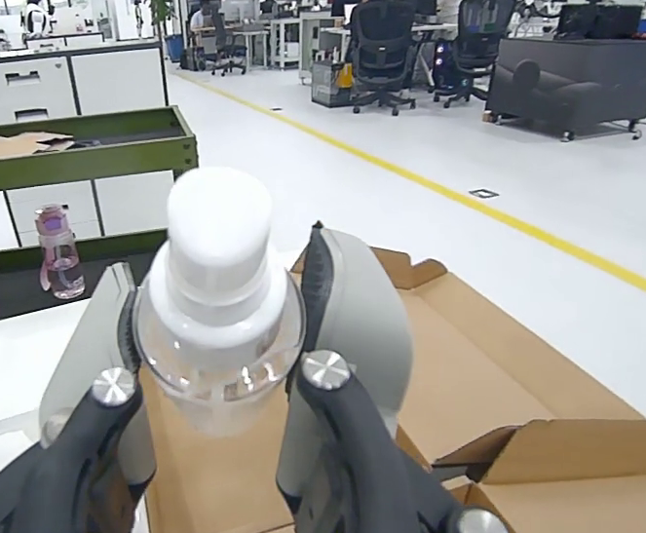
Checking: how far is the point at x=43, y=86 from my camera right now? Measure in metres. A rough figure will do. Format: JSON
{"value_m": 1.7}
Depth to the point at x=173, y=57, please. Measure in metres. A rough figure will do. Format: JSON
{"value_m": 6.0}
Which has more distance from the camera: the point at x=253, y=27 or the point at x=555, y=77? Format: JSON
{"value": "point at x=253, y=27"}
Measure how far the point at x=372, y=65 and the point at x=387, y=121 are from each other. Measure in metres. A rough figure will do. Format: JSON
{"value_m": 0.5}
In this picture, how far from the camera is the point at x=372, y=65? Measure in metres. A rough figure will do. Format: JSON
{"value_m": 4.1}
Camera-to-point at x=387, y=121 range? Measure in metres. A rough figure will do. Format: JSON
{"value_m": 4.0}
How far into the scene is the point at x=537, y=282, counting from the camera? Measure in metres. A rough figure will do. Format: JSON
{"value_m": 1.8}
